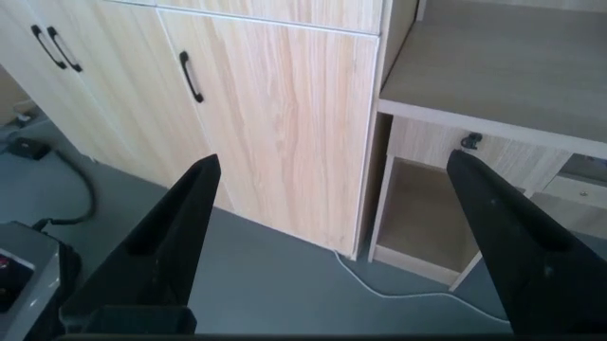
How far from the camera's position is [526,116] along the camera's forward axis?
483 mm

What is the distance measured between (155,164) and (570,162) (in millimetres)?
1064

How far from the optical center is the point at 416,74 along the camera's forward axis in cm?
56.3

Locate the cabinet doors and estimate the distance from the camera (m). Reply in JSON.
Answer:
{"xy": [284, 113], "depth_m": 0.628}

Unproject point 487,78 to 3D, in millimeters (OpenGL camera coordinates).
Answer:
(319, 170, -547)

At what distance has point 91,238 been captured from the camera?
1124 millimetres

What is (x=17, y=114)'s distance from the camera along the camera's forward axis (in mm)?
1474

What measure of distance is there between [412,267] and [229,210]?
61.4 cm

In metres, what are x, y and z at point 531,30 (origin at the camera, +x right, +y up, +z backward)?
(0.461, 0.295, -0.640)

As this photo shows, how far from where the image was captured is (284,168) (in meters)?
0.758

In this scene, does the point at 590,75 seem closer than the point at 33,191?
Yes

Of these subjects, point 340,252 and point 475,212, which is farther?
point 340,252

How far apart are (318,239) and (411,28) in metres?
0.616

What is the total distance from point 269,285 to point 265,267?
61mm

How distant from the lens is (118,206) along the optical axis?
119.0cm

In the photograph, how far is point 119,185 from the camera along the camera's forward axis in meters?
1.249

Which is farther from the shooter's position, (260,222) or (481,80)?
(260,222)

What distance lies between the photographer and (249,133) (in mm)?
714
